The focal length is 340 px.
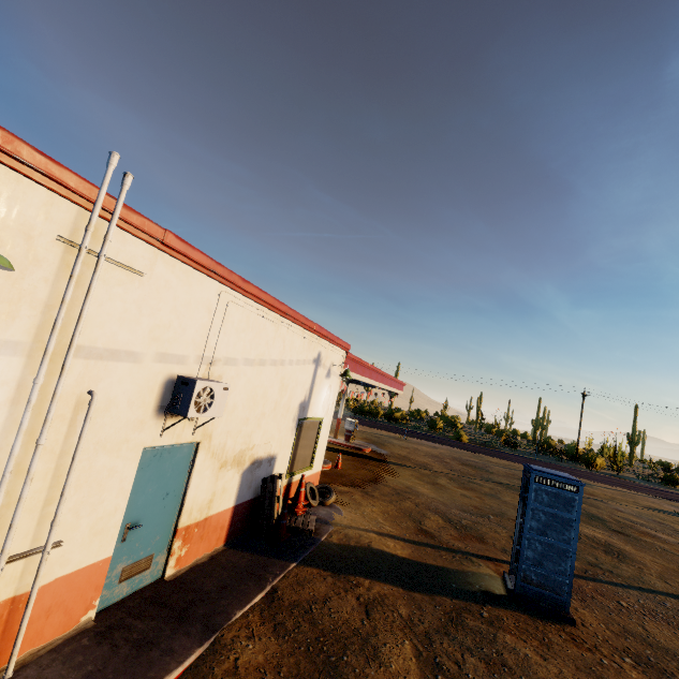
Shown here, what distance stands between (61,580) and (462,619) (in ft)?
20.6

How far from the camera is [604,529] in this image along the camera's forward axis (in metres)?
14.2

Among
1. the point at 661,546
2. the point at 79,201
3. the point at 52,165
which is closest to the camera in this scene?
the point at 52,165

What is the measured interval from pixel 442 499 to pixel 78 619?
12760 mm

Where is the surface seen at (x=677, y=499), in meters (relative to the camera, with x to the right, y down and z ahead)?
(25.19, 11.94, 25.61)

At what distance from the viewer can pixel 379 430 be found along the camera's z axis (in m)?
32.0

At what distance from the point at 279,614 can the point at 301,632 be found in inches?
18.5

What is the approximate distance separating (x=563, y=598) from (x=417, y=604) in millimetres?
3104

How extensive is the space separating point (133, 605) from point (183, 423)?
2.52 meters

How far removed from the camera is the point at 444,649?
17.4ft

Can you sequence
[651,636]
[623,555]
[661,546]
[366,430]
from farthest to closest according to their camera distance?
1. [366,430]
2. [661,546]
3. [623,555]
4. [651,636]

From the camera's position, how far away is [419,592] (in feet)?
22.3

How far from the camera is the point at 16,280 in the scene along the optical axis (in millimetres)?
3149

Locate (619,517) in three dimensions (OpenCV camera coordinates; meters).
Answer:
(13.38, 8.52, 16.41)

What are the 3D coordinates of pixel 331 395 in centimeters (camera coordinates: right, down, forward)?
(-24, 183, 1120)

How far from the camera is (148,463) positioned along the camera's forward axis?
4.93 m

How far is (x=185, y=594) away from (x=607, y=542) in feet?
47.6

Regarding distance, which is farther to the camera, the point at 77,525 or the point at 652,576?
the point at 652,576

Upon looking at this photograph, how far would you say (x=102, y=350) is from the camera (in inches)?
157

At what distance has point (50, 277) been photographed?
340 cm

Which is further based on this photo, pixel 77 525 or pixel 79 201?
pixel 77 525

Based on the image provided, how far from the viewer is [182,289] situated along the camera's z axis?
4.92 meters
